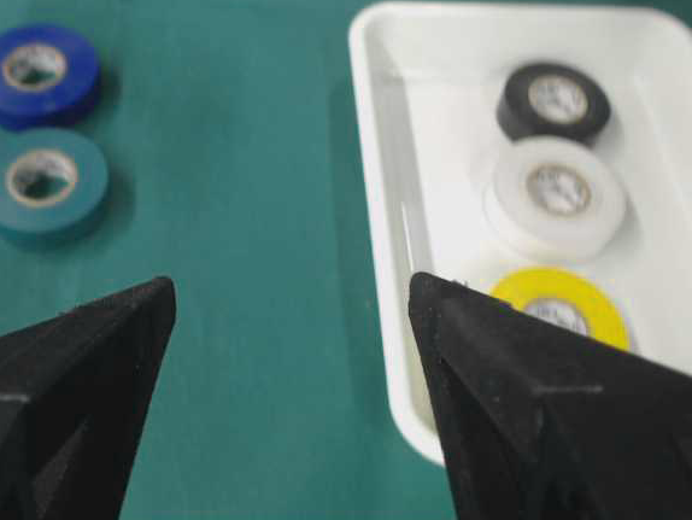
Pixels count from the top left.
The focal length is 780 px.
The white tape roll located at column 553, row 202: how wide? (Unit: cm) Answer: 7.5 cm.
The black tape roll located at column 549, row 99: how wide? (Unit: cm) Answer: 6.9 cm.
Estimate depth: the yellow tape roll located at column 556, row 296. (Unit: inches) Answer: 16.0 in.
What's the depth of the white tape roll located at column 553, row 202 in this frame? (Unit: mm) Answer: 455 mm.
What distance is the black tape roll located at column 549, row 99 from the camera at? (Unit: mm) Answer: 486 mm.
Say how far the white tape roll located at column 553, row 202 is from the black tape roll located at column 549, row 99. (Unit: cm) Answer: 7.4 cm.
